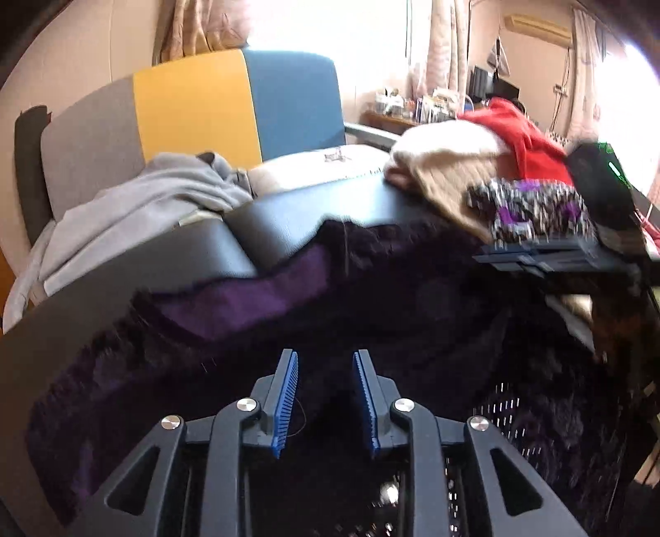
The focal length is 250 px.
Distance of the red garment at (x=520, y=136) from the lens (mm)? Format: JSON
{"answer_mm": 261}
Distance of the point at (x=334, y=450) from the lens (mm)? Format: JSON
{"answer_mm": 117}
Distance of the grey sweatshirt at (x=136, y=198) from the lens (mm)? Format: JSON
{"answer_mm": 437}
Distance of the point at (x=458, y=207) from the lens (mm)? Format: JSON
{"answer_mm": 305}
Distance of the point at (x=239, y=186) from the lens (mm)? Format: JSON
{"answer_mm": 673}
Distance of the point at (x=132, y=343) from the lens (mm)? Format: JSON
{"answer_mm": 148}
